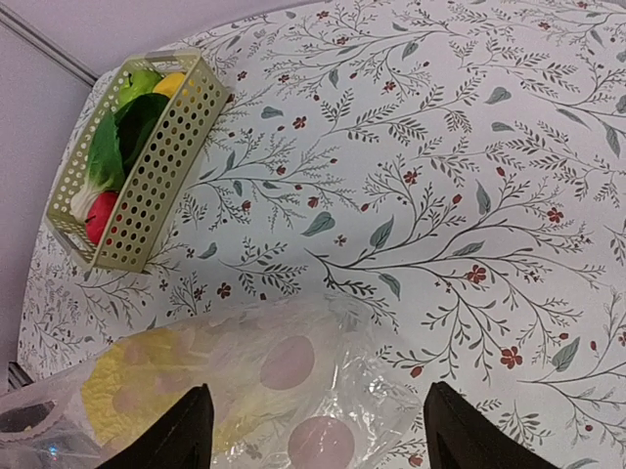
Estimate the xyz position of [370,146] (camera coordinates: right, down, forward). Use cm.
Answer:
(5.5, -8.6, 32.0)

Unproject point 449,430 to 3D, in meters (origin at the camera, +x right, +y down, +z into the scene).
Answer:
(0.037, 0.054, 0.075)

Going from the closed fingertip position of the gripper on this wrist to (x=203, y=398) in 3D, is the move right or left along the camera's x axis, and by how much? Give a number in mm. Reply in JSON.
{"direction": "left", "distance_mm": 36}

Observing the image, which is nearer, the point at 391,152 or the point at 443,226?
the point at 443,226

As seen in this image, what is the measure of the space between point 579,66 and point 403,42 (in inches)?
8.30

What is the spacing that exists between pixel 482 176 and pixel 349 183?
0.126m

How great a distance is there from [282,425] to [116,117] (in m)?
0.357

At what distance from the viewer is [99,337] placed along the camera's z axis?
39.4 centimetres

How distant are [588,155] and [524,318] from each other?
0.548ft

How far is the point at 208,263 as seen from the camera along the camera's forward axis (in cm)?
35.2

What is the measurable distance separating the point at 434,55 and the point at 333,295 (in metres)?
0.284

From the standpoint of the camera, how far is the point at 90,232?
0.353 m

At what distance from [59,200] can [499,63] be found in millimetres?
624

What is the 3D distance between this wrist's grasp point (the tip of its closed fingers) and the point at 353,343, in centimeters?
18.8

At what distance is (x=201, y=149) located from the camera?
0.408 m

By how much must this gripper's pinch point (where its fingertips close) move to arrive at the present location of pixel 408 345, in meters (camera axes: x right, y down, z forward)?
(0.076, 0.040, 0.164)

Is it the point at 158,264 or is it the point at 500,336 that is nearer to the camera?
the point at 500,336

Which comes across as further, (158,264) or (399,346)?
(158,264)

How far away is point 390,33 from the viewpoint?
1.157ft

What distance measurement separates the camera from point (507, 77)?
0.285 m

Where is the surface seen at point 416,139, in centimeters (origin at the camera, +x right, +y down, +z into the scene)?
(9.8, -9.1, 30.4)

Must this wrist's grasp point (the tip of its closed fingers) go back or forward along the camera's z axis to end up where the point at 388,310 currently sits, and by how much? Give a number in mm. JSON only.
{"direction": "forward", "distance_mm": 178}

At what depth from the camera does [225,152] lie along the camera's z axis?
38.8 centimetres

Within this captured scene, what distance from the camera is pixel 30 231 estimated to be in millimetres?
575

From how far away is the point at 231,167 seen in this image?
0.378 metres
